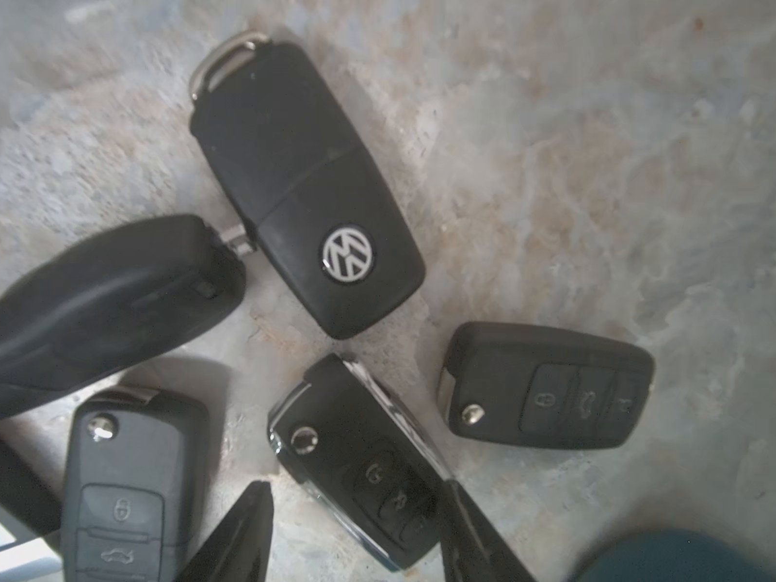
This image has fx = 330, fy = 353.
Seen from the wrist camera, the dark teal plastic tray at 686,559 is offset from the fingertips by 11.8 centimeters right.
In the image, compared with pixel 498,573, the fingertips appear higher.
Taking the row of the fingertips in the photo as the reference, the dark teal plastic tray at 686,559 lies below it.
